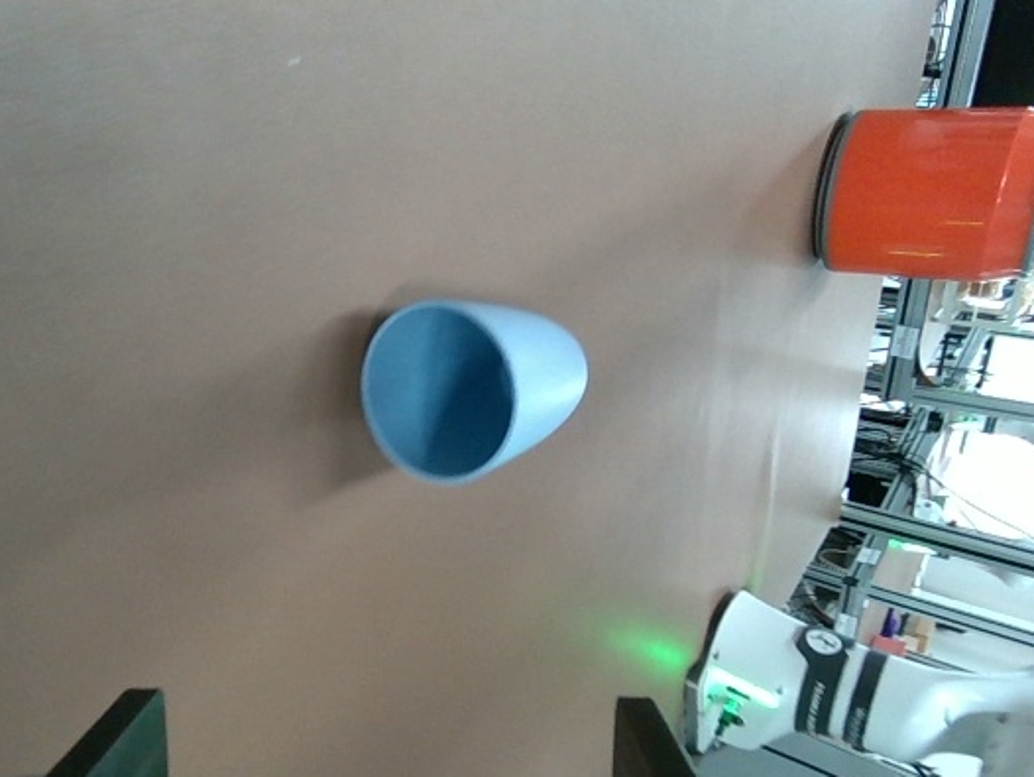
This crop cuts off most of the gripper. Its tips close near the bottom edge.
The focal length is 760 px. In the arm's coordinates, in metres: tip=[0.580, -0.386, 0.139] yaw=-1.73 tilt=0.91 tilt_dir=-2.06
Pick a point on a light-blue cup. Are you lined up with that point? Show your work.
Light-blue cup: pixel (468, 382)
Going straight down, the gripper lands at: (70, 552)
Offset right in the image ~ 0.185 m
Offset up in the image ~ 0.022 m
Image right, in the arm's axes = (cos(yaw), sin(yaw)) = (cos(-1.73), sin(-1.73)) = (-0.159, -0.987)
Image up, in the arm's axes = (-sin(yaw), cos(yaw)) = (0.987, -0.159)
Move = offset right * image right + offset up * image up = 0.185 * (-0.159, -0.987) + 0.022 * (0.987, -0.159) = (-0.008, -0.186) m
Goal = tip + move = (0.580, -0.386) + (-0.008, -0.186) = (0.572, -0.572) m
Length of the move = sqrt((-0.008)**2 + (-0.186)**2) = 0.186 m
Lined up (within 0.02 m)? 0.186 >= 0.02, so no
